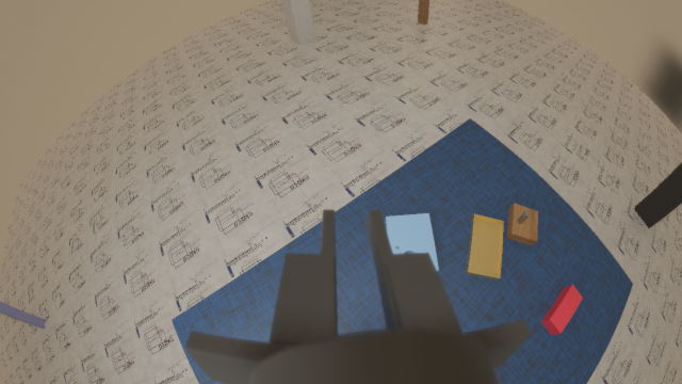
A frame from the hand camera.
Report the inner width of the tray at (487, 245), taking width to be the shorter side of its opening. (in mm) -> 54
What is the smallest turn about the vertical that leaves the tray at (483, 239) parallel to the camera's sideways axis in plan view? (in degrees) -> 71
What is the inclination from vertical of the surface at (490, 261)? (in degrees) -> 90
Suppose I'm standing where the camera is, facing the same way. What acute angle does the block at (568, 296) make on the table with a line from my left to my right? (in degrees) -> 34
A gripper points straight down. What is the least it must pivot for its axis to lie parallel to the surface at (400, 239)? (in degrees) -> 90
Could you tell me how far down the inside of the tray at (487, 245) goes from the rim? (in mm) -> 9
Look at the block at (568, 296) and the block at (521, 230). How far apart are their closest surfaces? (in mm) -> 108
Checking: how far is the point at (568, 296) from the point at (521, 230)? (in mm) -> 152
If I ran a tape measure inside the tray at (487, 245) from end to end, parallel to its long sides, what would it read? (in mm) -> 102
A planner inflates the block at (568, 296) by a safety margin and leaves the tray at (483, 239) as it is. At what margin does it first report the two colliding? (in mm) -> 118
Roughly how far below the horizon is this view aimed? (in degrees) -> 57
